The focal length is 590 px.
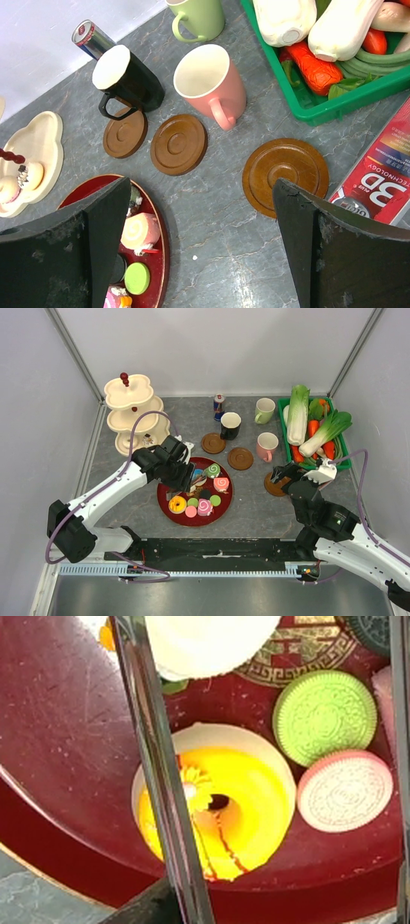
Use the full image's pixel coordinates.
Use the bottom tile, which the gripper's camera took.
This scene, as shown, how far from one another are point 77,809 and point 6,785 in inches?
1.18

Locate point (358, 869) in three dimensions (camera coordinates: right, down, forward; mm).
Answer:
(78, 51, 290)

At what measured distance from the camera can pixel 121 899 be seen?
270 mm

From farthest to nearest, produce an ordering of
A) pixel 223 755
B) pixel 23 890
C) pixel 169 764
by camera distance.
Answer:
1. pixel 23 890
2. pixel 223 755
3. pixel 169 764

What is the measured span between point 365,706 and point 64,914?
0.580ft

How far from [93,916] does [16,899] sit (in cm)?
3.6

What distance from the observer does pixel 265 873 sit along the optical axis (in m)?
0.290

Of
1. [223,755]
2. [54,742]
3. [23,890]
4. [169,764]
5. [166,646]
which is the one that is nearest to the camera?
[169,764]

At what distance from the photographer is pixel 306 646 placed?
0.804 ft

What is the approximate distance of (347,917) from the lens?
0.275m

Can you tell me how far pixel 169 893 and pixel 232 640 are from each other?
0.349ft

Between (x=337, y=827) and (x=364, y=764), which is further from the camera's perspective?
(x=337, y=827)

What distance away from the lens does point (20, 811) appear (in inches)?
10.42

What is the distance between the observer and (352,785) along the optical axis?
256mm

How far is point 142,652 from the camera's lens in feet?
0.411

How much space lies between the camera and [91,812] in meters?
0.273

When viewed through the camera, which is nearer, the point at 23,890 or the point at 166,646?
the point at 166,646

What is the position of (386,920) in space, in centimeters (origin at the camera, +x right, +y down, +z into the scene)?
(10.0, 8.3, 30.8)

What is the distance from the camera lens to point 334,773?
25.1 centimetres

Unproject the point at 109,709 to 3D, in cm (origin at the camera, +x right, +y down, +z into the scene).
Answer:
(-3.8, -2.5, 25.5)

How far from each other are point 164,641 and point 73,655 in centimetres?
5.3

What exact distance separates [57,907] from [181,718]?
11.6cm

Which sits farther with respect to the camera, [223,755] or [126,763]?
[126,763]
